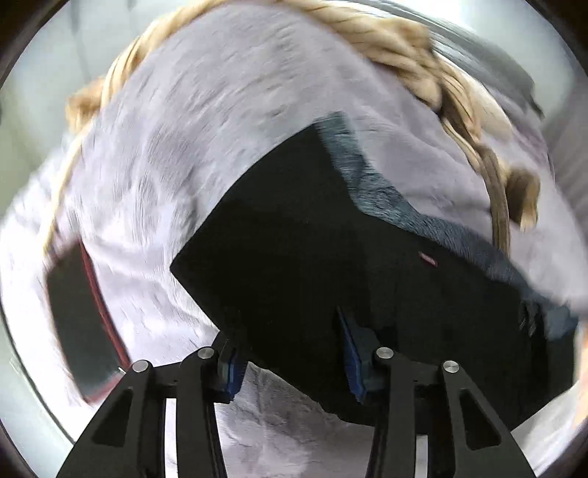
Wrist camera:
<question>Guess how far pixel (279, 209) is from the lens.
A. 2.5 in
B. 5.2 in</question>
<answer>B</answer>
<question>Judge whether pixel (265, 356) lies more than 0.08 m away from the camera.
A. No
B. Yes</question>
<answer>B</answer>
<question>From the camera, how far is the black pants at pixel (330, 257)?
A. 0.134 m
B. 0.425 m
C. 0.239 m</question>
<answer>A</answer>
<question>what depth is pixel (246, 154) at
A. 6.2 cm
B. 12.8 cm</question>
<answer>B</answer>
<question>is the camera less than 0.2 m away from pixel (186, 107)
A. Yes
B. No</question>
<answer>A</answer>
